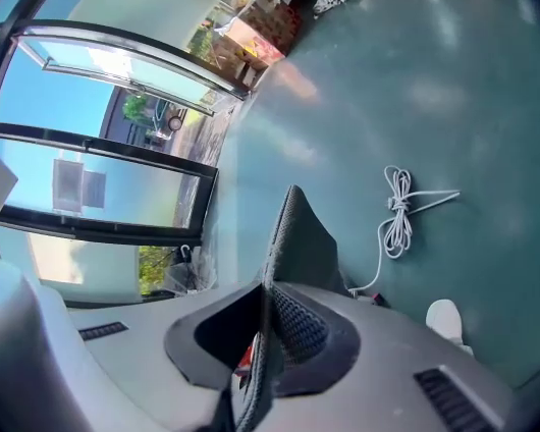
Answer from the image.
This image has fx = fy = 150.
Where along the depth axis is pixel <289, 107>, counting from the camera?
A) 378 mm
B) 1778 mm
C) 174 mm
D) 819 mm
D)
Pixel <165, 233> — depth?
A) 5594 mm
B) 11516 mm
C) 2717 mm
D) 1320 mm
D)
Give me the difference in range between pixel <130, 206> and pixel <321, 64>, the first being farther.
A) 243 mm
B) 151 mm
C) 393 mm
C)
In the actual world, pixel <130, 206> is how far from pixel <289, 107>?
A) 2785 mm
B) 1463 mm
B)
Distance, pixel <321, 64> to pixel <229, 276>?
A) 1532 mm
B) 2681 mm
A)
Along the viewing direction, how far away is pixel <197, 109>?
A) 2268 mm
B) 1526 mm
B)
